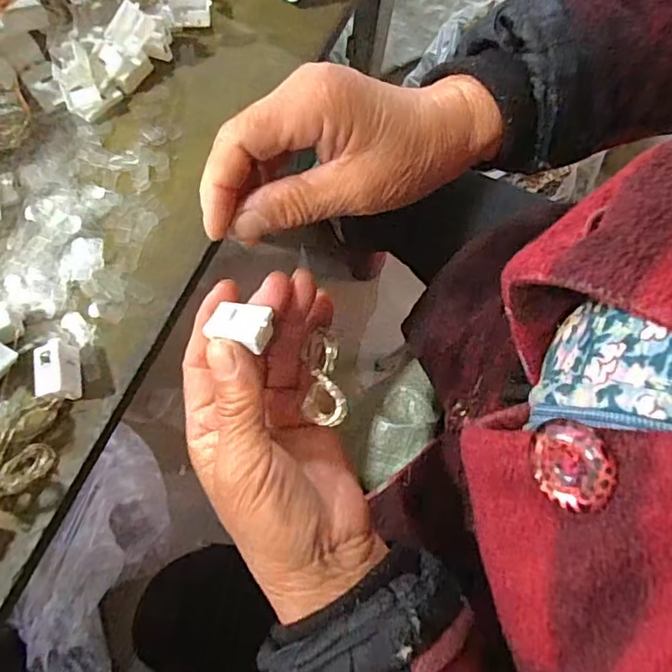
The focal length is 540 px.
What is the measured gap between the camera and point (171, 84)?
31.5 cm

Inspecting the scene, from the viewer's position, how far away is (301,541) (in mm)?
233

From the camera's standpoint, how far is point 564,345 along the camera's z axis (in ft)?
0.701

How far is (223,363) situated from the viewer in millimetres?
231

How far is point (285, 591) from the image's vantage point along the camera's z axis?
23.9 centimetres

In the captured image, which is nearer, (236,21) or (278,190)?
(278,190)

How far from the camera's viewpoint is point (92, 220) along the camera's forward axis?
290 millimetres

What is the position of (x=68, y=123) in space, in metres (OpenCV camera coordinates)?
(-0.159, -0.127, 0.302)

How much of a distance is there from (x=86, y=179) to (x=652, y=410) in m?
0.293

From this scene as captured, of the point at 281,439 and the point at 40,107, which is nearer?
the point at 281,439

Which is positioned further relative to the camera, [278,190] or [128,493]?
[128,493]

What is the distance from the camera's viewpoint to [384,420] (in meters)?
0.459

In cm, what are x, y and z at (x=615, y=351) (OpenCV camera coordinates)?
(9.5, 0.4, 18.9)

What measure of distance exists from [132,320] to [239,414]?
0.312 ft

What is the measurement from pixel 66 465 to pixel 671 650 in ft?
0.811

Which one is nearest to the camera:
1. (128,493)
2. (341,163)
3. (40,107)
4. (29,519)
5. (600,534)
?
(600,534)

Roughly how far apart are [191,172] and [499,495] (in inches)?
9.10

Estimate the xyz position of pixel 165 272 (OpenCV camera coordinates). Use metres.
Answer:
(-0.094, -0.036, 0.289)

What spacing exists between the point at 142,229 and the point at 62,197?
0.160ft

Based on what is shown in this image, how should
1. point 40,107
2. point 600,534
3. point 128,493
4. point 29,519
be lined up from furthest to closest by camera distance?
point 128,493 → point 40,107 → point 29,519 → point 600,534

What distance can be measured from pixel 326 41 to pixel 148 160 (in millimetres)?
139

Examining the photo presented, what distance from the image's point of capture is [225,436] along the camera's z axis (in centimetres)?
23.1

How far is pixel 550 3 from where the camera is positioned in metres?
0.233
